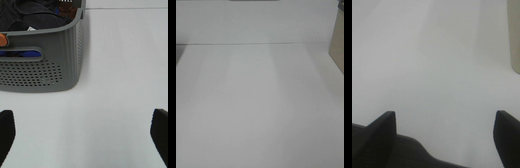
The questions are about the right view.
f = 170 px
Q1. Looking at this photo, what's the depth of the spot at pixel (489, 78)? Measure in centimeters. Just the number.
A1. 39.9

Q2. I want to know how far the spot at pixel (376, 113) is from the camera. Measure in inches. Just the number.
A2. 14.2

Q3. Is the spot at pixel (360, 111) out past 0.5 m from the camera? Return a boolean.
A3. false

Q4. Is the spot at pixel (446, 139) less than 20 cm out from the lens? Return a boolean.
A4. false

